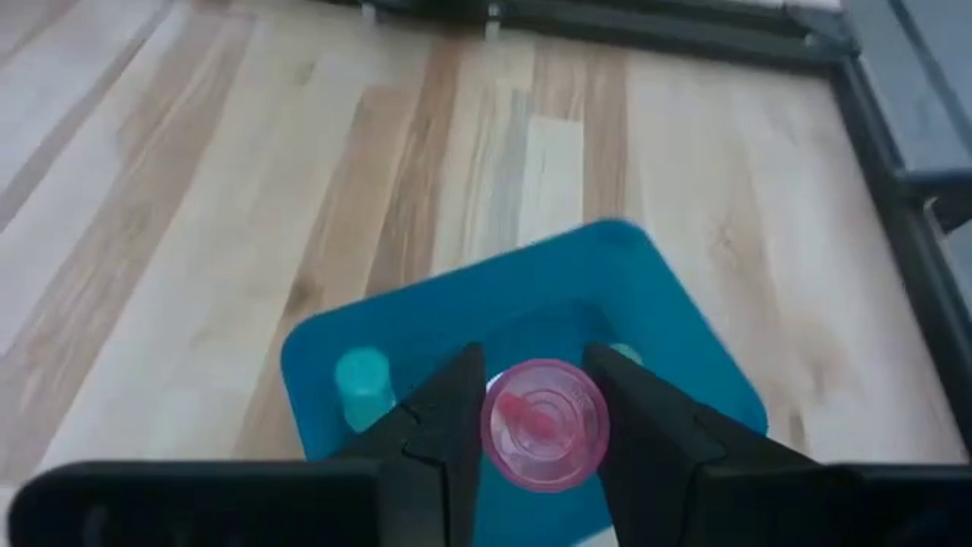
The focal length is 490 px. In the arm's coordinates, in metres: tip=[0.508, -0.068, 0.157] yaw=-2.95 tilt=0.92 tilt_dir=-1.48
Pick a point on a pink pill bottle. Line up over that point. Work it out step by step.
Pink pill bottle: pixel (542, 423)
Spot straight below the gripper: (469, 481)
Offset right in the picture ≈ -0.004 m
Offset up in the picture ≈ -0.020 m, ignoring height (the point only appears above the landing spot because of the viewpoint)
Picture right, in the arm's axes = (cos(yaw), sin(yaw)) = (cos(-2.95), sin(-2.95)) = (-0.982, -0.190)
Picture up, in the arm's axes = (-sin(yaw), cos(yaw)) = (0.190, -0.982)
Move = offset right × picture right + offset up × picture up = -0.004 × (-0.982, -0.190) + (-0.020) × (0.190, -0.982) = (0.000, 0.020) m
Target = tip + move = (0.508, -0.068) + (0.000, 0.020) = (0.508, -0.048) m
Distance to move = √(0.000² + 0.020²) = 0.02000 m
Lined up to begin with (within 0.02 m)? 0.02000 ≥ 0.02, so no
